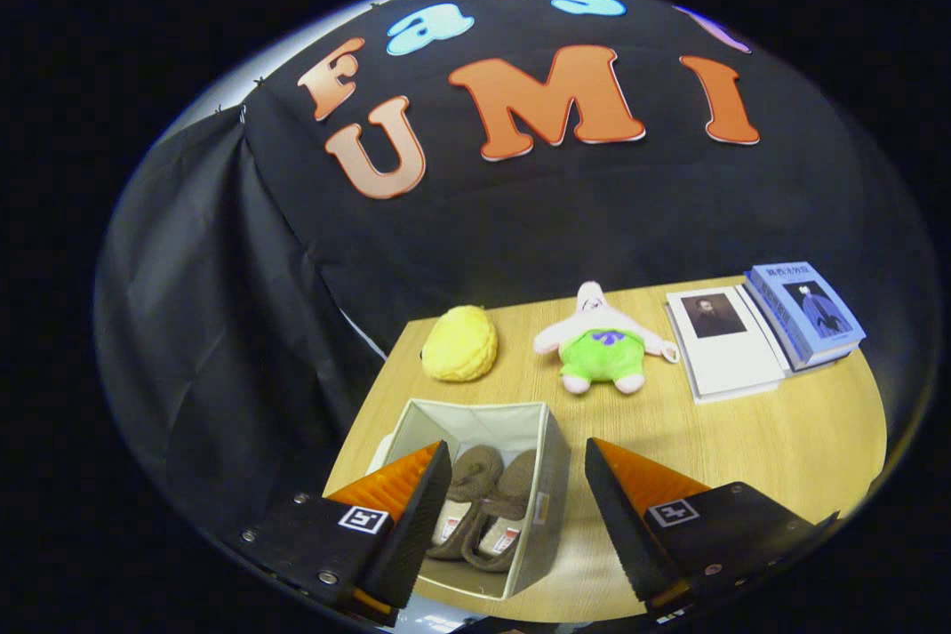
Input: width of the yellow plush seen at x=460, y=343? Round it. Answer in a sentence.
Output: The span of the yellow plush seen at x=460, y=343 from edge to edge is 14 centimeters.
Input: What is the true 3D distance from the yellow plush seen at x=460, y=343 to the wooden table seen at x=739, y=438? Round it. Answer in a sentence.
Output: Going straight from the yellow plush seen at x=460, y=343 to the wooden table seen at x=739, y=438 covers 50 centimeters.
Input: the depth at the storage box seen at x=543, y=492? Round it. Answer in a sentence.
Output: Relative to the camera, the storage box seen at x=543, y=492 sits at a depth of 24 centimeters.
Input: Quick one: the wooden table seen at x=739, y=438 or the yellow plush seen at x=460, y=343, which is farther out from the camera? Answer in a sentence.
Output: Given the yellow plush seen at x=460, y=343 and the wooden table seen at x=739, y=438, the farther one from the lens is the yellow plush.
